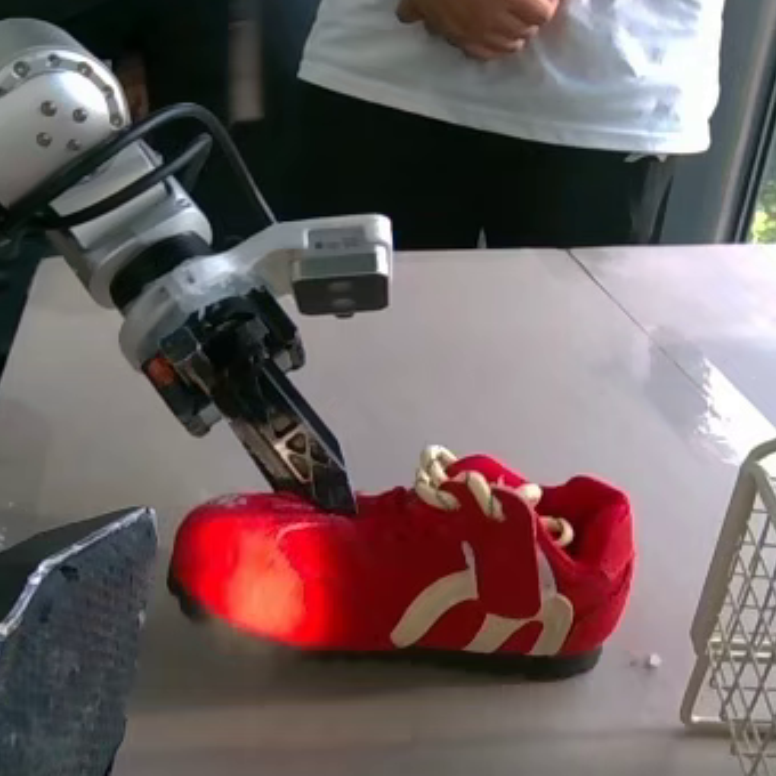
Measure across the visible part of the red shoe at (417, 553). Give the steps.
Real size ≈ 15.1 cm
Edge pixels: (182, 525), (630, 580)
Apparent size = √((630 - 182)² + (580 - 525)²) = 451 px
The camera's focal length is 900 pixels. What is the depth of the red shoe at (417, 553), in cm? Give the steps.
Depth = focal length × real size / apparent size = 900 × 15.1 / 451 = 30.1 cm
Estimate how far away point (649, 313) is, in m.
0.606
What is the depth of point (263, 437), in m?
0.332
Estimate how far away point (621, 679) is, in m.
0.318
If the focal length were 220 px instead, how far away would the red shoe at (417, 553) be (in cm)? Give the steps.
Depth = focal length × real size / apparent size = 220 × 15.1 / 451 = 7.4 cm
